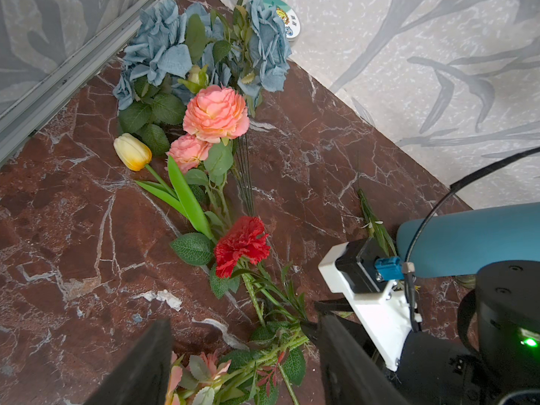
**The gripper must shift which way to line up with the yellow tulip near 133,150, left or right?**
left

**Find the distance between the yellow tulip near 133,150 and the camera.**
300 millimetres

